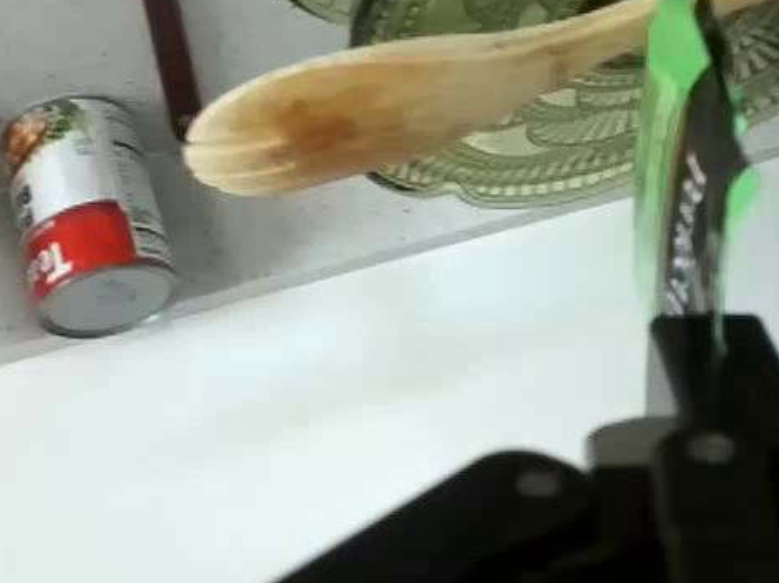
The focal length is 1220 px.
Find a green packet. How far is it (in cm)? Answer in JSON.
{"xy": [693, 178], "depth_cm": 15.4}
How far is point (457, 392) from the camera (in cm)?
70.6
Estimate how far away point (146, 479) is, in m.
0.663
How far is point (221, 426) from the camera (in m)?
0.681
